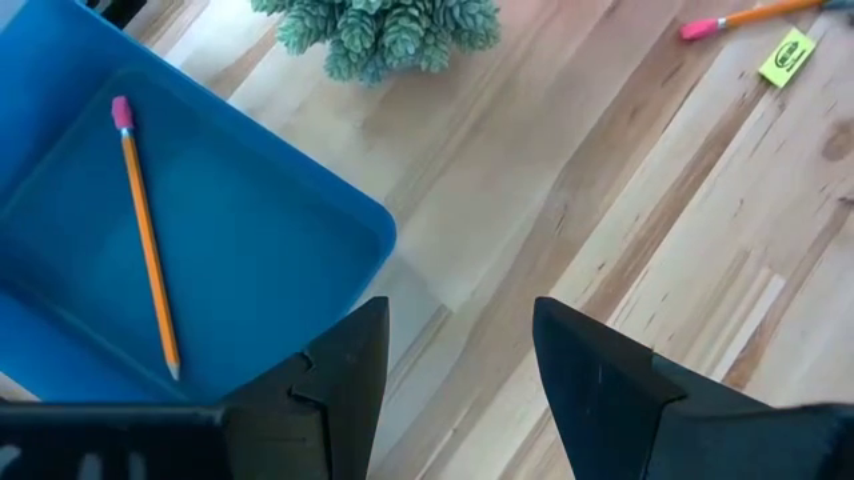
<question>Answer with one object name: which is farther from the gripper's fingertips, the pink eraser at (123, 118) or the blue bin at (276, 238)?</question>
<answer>The pink eraser.</answer>
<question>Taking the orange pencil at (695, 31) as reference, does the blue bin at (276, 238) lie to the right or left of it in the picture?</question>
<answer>Left.</answer>
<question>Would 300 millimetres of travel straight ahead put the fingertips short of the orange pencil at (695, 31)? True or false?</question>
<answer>False.</answer>
